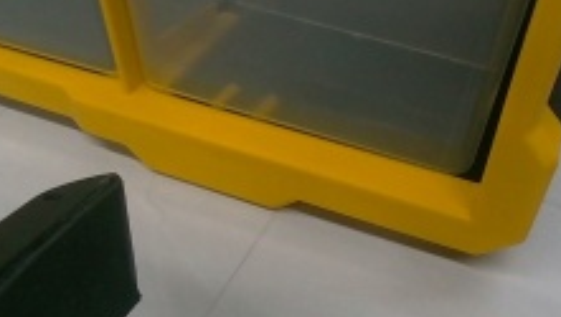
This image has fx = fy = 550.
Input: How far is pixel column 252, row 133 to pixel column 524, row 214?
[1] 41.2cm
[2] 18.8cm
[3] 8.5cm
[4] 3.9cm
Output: [3] 8.5cm
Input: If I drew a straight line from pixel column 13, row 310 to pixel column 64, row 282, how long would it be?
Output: 0.9cm
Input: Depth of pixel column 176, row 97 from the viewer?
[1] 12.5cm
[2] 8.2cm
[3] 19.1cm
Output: [3] 19.1cm
